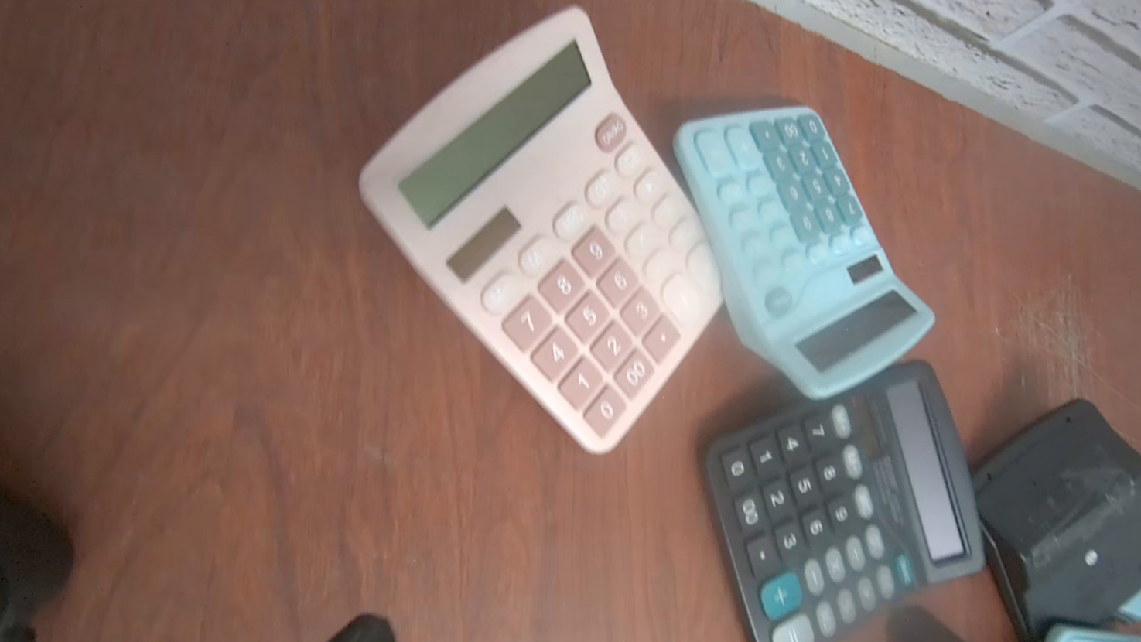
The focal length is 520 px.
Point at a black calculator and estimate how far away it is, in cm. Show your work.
Location: (844, 500)
Edges: (801, 405), (884, 607)
Span in pixels = √((884 − 801)² + (607 − 405)²) = 218 px
Physical span ≈ 11.6 cm
Depth = focal length × physical span ÷ span in pixels = 520 × 11.6 ÷ 218 = 27.7 cm
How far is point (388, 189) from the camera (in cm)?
18.5
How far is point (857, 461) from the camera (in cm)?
28.9
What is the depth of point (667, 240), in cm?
25.5
